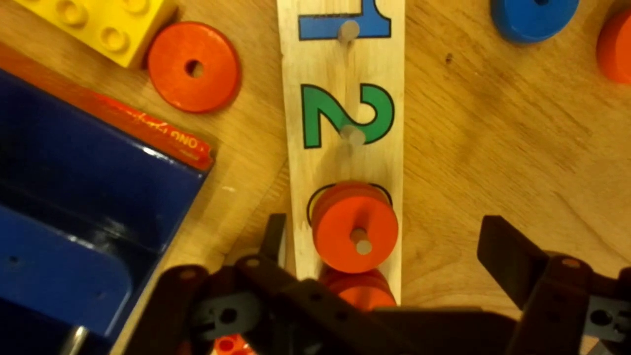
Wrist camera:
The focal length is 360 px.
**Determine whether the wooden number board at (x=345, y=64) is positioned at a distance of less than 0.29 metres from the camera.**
Yes

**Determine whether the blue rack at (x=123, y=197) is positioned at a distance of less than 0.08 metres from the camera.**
No

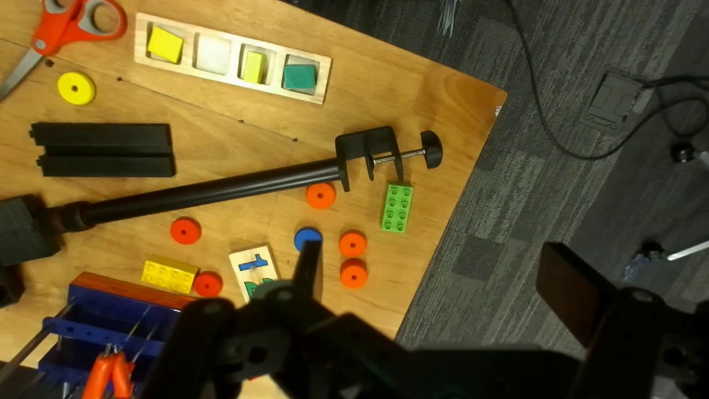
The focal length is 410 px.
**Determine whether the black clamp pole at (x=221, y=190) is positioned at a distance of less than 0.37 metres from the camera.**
No

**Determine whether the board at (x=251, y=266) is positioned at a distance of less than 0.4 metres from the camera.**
No

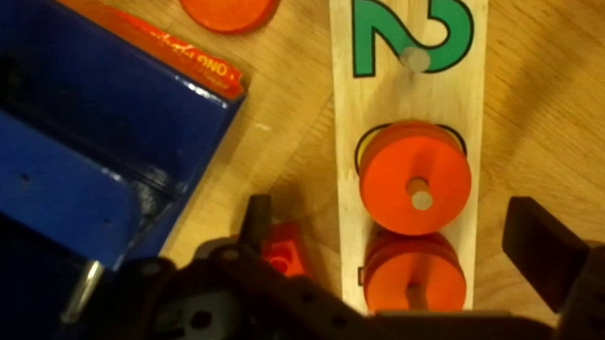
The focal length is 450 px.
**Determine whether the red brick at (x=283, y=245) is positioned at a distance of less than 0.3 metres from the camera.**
Yes

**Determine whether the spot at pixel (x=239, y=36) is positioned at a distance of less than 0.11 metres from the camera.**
No

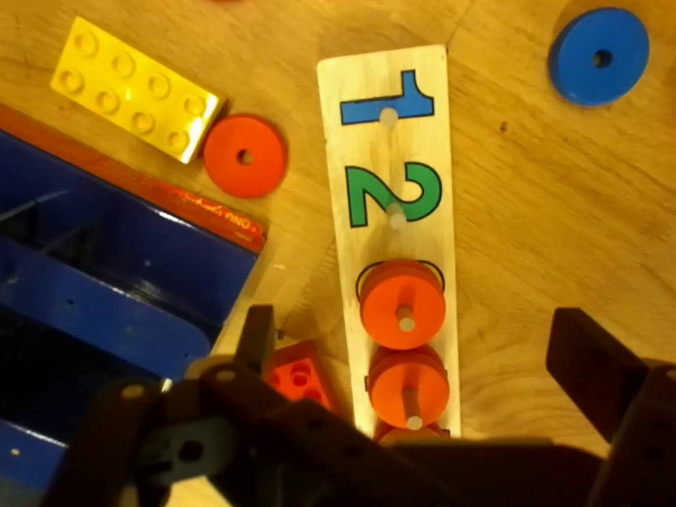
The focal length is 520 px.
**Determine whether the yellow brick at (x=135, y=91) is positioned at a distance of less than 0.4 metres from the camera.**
Yes

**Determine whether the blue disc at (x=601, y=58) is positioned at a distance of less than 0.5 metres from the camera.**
Yes

